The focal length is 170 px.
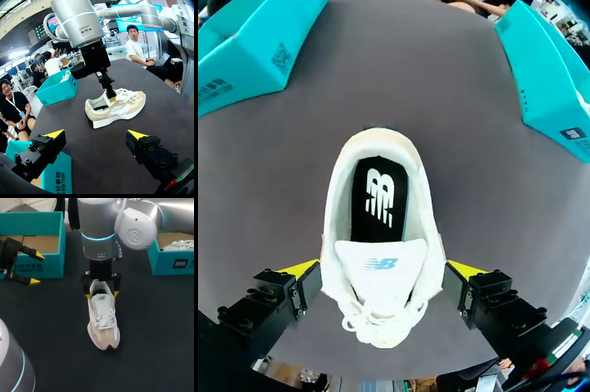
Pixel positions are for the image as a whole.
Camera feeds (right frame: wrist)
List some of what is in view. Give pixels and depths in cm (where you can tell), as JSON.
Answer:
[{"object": "dark insole", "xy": [375, 200], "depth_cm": 17.4}, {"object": "laces", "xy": [375, 314]}, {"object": "tongue", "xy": [380, 263], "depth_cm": 12.6}]

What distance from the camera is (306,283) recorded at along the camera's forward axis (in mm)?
79

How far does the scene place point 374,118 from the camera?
20.9cm

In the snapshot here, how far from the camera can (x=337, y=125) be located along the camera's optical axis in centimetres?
20.5

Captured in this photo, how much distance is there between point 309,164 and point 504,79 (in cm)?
37.8

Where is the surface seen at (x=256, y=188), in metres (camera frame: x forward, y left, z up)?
(0.199, 0.205, 0.013)

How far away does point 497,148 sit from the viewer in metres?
0.229

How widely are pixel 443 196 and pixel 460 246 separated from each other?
0.081 m

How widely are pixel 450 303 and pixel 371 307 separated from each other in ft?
0.569

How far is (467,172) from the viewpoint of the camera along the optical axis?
227mm

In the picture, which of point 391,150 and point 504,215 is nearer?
point 391,150

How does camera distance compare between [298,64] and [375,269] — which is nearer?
[375,269]

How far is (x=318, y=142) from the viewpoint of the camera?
205 millimetres

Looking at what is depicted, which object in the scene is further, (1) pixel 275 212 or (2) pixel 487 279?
(1) pixel 275 212

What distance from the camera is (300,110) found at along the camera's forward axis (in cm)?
19.8

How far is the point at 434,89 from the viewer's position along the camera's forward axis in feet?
0.700

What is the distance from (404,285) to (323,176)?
0.535ft

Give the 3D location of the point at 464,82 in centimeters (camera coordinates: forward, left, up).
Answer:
(21.6, -11.5, 18.3)
